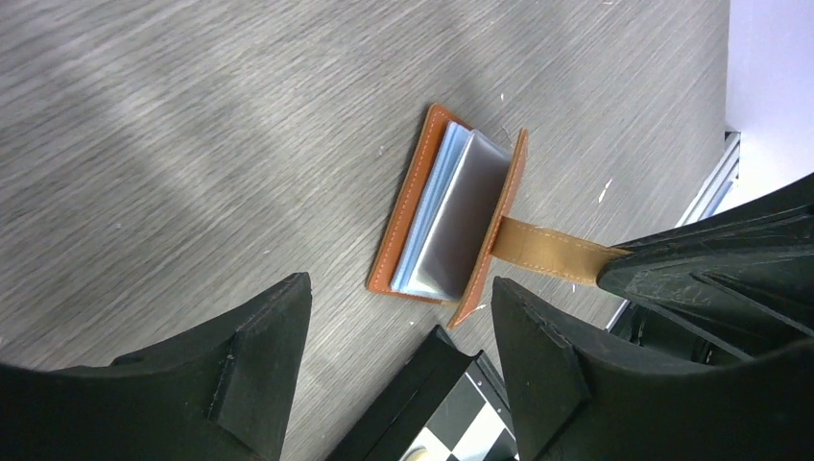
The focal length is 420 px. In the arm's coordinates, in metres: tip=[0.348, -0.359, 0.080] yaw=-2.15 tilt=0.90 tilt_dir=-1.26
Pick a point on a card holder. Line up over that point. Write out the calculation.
Card holder: pixel (543, 250)
Spot straight below the gripper: (319, 248)
Offset right in the picture ≈ 0.077 m
Offset up in the picture ≈ 0.000 m
Picture right, in the arm's axes = (cos(yaw), sin(yaw)) = (cos(-2.15), sin(-2.15)) = (-0.547, -0.837)
Picture up, in the arm's axes = (-sin(yaw), cos(yaw)) = (0.837, -0.547)
Move = offset right * picture right + offset up * picture up = 0.077 * (-0.547, -0.837) + 0.000 * (0.837, -0.547) = (-0.042, -0.064) m
New position = tip + move = (0.348, -0.359) + (-0.042, -0.064) = (0.306, -0.423) m
Distance to move = sqrt((-0.042)^2 + (-0.064)^2) = 0.077 m
Already lined up (within 0.02 m)? 0.077 >= 0.02, so no
